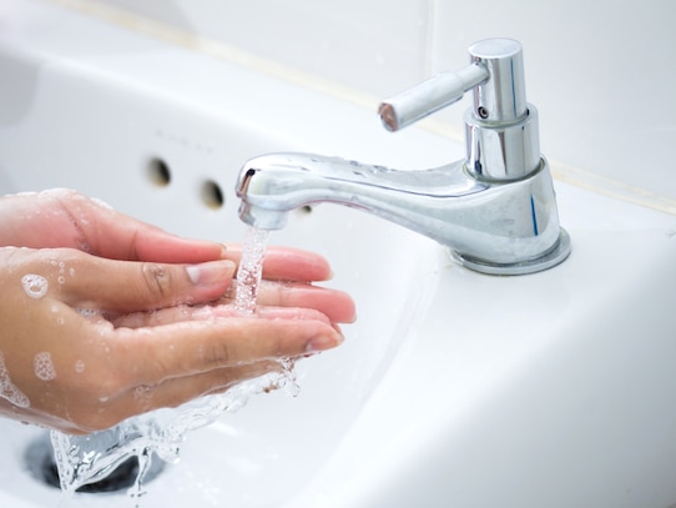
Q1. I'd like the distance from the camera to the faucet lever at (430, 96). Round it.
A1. Approximately 61 centimetres.

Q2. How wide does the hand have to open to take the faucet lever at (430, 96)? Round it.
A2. Approximately 1 centimetre.

